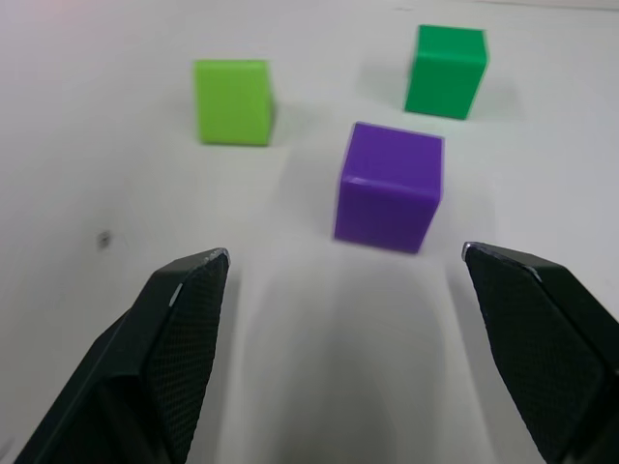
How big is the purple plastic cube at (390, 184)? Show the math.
Real size ≈ 3.9 cm
Edge pixels: (379, 248), (401, 129)
Apparent size = √((401 − 379)² + (248 − 129)²) = 121 px
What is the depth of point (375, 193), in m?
0.110
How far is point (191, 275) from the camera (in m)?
0.076
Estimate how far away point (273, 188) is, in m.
0.144
